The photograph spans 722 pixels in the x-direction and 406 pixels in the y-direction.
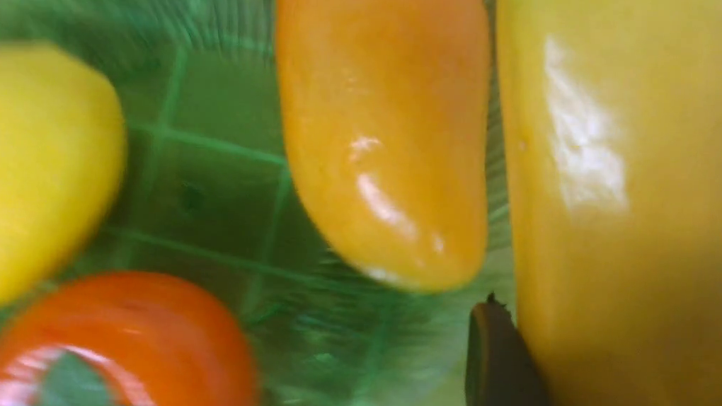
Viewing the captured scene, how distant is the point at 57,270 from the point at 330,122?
125 mm

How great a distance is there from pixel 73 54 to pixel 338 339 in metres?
0.148

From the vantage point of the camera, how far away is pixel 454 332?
238mm

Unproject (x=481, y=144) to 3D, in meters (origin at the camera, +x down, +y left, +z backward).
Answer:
(-0.018, -0.038, -0.203)

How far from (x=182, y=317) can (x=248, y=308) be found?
5.1cm

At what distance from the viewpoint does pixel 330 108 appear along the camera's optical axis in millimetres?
191

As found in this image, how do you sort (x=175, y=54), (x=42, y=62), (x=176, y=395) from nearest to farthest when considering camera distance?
(x=176, y=395) < (x=42, y=62) < (x=175, y=54)

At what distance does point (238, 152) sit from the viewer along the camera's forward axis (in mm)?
245

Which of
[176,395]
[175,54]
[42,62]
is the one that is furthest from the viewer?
[175,54]

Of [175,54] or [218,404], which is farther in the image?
[175,54]

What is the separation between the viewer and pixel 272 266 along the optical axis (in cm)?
24.3

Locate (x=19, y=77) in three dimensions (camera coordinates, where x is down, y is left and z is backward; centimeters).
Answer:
(-4.0, 10.9, -20.2)

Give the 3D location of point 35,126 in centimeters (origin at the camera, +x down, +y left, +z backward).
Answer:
(-2.4, 10.2, -19.8)

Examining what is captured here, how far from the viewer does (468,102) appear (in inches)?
7.78

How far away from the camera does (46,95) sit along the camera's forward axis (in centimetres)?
20.3

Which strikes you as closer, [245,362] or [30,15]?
[245,362]

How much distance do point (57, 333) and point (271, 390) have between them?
8.5 cm

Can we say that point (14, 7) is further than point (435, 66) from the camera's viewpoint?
Yes

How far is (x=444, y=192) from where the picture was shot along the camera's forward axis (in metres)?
0.190

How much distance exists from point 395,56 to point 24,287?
14.2 centimetres

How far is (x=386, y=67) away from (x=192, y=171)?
95 mm

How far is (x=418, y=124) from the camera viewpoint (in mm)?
189

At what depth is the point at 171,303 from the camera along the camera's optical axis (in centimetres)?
19.3
